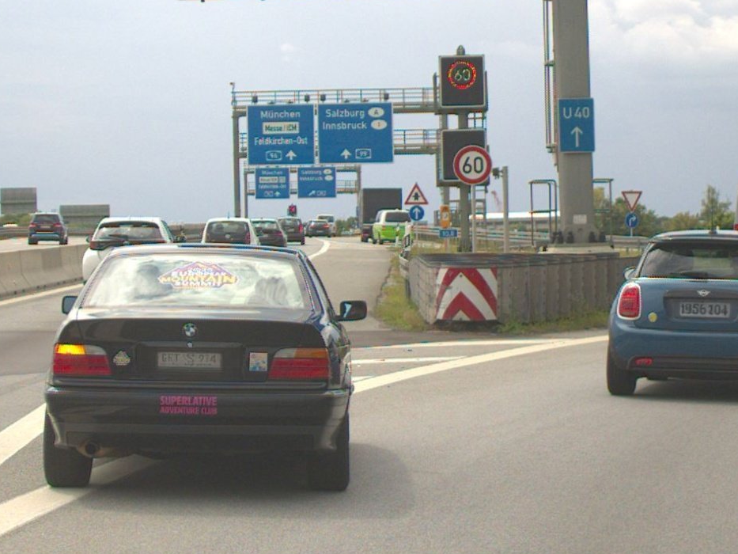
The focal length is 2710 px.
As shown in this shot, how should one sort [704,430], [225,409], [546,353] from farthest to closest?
[546,353] → [704,430] → [225,409]

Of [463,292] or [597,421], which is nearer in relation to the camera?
[597,421]

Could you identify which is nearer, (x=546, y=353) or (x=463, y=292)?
(x=546, y=353)

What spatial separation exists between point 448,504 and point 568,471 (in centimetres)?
211

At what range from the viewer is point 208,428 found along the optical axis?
45.1ft

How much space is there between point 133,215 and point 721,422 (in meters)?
30.9

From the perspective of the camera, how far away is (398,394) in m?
23.3

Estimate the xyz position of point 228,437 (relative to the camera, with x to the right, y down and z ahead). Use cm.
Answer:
(-72, 82, 1393)

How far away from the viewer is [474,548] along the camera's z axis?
499 inches

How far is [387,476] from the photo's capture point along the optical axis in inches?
633

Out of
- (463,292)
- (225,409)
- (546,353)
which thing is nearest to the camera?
(225,409)

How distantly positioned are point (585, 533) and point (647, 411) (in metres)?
8.42

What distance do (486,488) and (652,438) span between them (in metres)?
4.08

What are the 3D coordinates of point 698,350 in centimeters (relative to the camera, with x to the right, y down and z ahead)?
(276, 62, 2289)

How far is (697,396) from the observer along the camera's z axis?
938 inches

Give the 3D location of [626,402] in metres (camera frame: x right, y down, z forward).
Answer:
(2.15, 1.04, 22.74)

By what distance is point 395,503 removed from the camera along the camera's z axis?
14628 mm

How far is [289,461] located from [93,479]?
1.32 m

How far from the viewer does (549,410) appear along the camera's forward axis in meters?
21.7

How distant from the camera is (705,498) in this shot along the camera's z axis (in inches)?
593

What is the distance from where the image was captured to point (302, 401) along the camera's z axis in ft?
45.7

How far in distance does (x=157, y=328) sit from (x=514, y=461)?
3.89 metres
